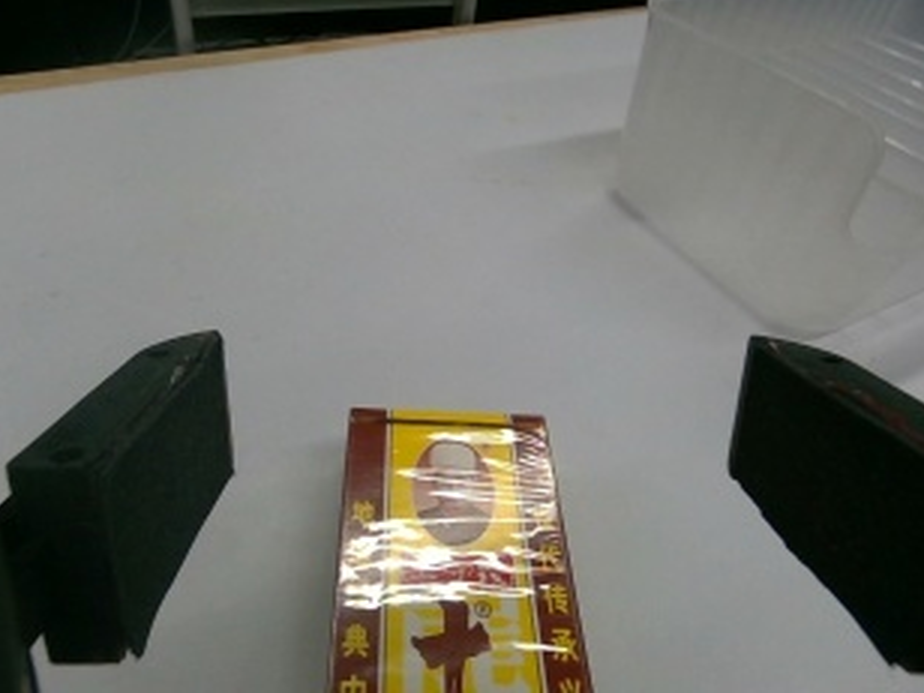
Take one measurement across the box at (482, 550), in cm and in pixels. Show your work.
Actual size: about 5.8 cm
Endpoints: (340, 550), (565, 550)
Size in the image = 565 - 340 = 225 px
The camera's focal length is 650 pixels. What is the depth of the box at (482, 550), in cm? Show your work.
Depth = focal length * actual size / size in the image = 650 * 5.8 / 225 = 16.8 cm
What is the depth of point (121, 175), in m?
0.312
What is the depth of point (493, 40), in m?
0.473
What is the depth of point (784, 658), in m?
0.178
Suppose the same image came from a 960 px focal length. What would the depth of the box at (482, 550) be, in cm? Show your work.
Depth = focal length * actual size / size in the image = 960 * 5.8 / 225 = 24.7 cm
